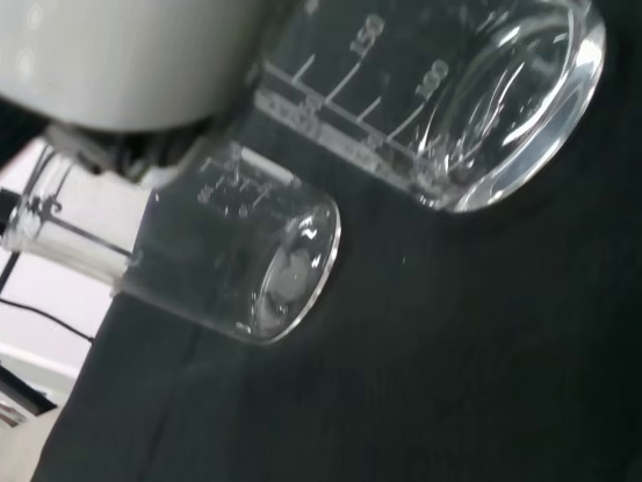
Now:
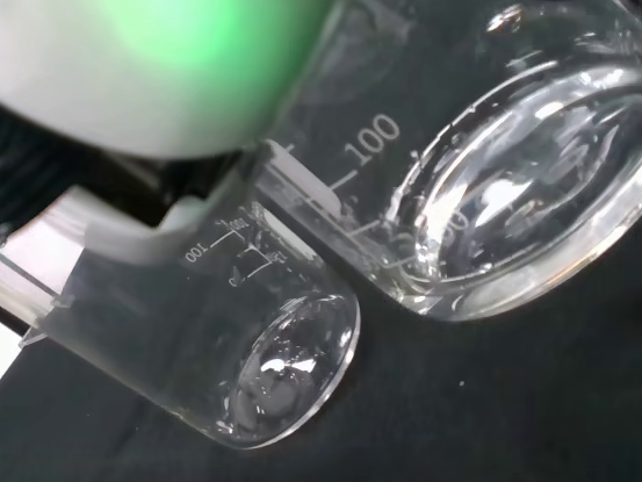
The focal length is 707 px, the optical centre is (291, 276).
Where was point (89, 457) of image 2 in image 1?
[165, 374]
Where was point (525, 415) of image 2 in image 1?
[443, 274]
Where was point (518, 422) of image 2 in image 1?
[439, 280]
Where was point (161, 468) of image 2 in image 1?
[214, 371]
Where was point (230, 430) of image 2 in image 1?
[251, 329]
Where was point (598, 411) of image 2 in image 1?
[487, 261]
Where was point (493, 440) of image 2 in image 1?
[424, 298]
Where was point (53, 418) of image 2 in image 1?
[138, 351]
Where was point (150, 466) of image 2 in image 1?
[207, 371]
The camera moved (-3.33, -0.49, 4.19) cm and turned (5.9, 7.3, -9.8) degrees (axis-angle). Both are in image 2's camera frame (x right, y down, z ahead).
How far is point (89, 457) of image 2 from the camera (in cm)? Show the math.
In image 1: (165, 374)
Lens distortion: small
With the camera's turn undone = (165, 374) rotated by (-5.9, -7.3, 9.8) degrees = (44, 422)
Shift in x = 44 - 89 = -45 px
Pixels from centre = 44 - 291 = -247 px
Depth = (focal length * move right - pixels from centre * move ahead) / shift = (707 * (-3.33) - (-247) * 4.19) / (-45) = (-2354.31 - (-1034.93)) / (-45) = -1319.38 / (-45) = 29.3 cm
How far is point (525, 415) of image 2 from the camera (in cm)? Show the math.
In image 1: (443, 274)
Lens distortion: small
With the camera's turn undone = (443, 274) rotated by (-5.9, -7.3, 9.8) degrees = (344, 364)
Shift in x = 344 - 525 = -181 px
Pixels from centre = 344 - 291 = 53 px
Depth = (focal length * move right - pixels from centre * move ahead) / shift = (707 * (-3.33) - 53 * 4.19) / (-181) = (-2354.31 - 222.07) / (-181) = -2576.38 / (-181) = 14.2 cm
